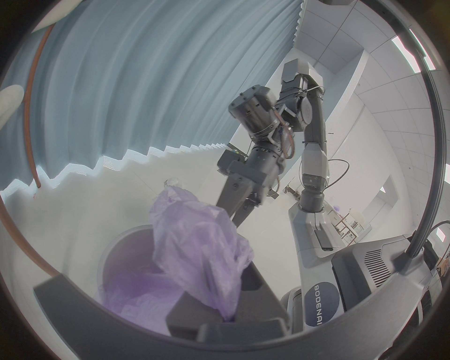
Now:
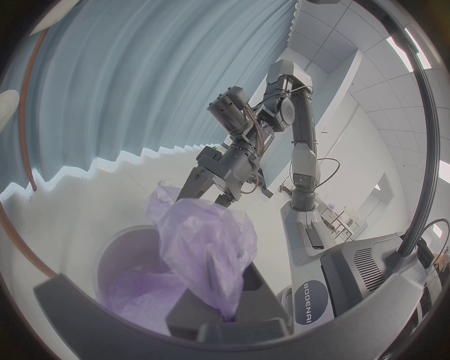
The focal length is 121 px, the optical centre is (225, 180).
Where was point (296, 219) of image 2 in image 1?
[304, 220]
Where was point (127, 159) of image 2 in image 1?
[133, 158]
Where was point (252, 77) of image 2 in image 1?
[258, 77]
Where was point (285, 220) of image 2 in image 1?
[293, 222]
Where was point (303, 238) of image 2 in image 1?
[312, 240]
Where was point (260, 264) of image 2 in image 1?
[265, 265]
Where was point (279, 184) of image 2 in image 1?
[284, 185]
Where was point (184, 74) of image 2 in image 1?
[191, 73]
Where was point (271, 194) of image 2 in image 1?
[277, 195]
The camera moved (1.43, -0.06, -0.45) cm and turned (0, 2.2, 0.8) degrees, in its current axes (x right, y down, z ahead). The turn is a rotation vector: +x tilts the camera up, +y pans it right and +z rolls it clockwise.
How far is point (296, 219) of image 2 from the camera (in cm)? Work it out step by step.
Match in image 1: (304, 220)
Lens distortion: too large to triangulate
Estimated depth: about 34.3 cm
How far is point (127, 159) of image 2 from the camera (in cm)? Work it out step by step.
Match in image 1: (133, 158)
Lens distortion: too large to triangulate
Estimated depth: about 66.7 cm
